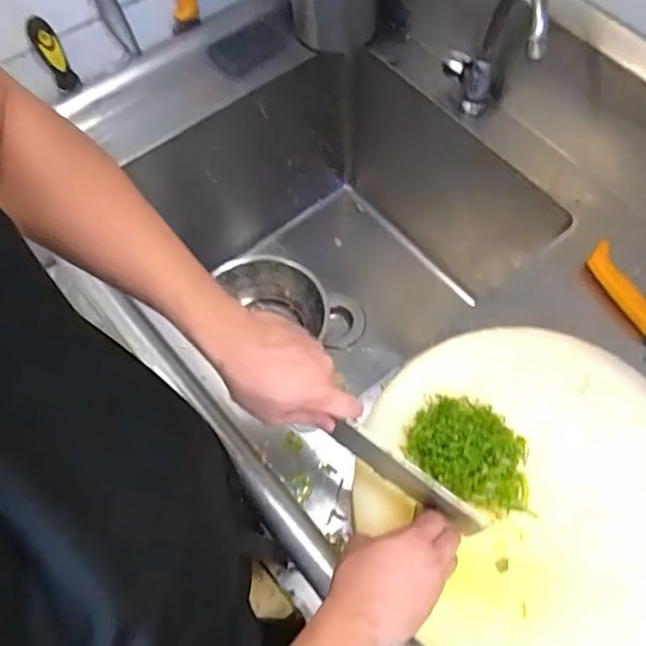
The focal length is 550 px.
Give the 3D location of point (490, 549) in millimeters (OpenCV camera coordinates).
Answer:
(163, 221, 509)

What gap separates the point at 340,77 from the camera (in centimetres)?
101.1

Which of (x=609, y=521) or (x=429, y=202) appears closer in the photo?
(x=609, y=521)

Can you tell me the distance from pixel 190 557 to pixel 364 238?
0.969m

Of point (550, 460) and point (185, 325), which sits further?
point (550, 460)

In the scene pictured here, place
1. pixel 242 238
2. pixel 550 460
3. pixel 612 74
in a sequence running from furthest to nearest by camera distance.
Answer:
pixel 242 238 > pixel 612 74 > pixel 550 460

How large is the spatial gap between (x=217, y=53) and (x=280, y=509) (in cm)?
72.0

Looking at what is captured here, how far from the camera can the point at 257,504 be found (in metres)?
0.581

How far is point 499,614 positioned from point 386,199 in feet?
2.876

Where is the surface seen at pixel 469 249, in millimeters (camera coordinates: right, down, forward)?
(283, -136, 1070)

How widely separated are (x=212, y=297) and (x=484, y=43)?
0.648 metres

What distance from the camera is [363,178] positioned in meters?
1.183

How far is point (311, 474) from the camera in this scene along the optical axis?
625 millimetres

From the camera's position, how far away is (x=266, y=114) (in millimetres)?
1058

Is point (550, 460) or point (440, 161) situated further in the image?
point (440, 161)

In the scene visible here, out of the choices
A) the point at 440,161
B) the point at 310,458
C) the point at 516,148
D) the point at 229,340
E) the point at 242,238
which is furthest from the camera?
the point at 242,238

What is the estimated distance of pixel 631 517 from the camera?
517 mm

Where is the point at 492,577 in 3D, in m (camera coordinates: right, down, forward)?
(0.163, 0.244, 0.497)

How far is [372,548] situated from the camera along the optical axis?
43.4 centimetres

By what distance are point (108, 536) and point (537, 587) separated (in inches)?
16.25

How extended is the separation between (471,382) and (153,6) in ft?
2.365

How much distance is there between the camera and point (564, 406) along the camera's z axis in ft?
1.913

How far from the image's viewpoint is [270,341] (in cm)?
44.6
